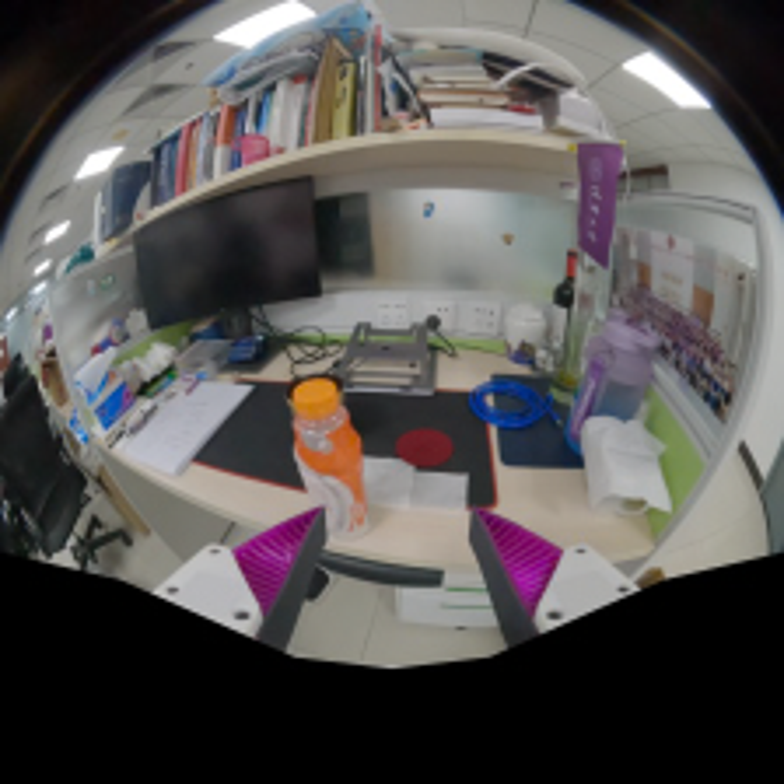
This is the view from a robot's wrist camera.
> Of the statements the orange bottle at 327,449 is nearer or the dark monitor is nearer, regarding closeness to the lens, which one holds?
the orange bottle is nearer
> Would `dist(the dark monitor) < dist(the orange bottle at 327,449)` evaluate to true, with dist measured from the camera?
no
